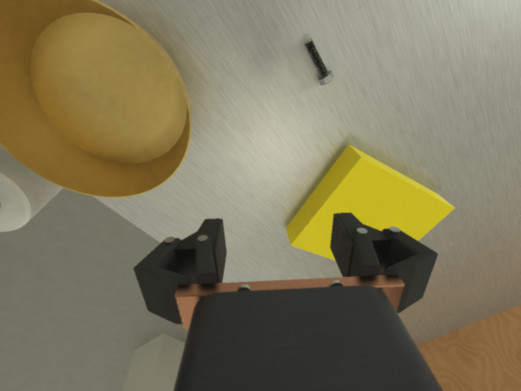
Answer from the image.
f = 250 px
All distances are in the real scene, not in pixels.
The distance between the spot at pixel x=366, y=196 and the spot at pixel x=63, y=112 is 12.4 inches.
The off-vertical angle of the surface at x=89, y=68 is 90°.
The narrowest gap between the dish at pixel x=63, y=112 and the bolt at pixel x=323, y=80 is 4.2 inches.
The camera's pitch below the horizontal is 56°.
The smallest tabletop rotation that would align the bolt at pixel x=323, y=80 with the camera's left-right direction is 55°.
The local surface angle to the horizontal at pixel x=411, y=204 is 0°.
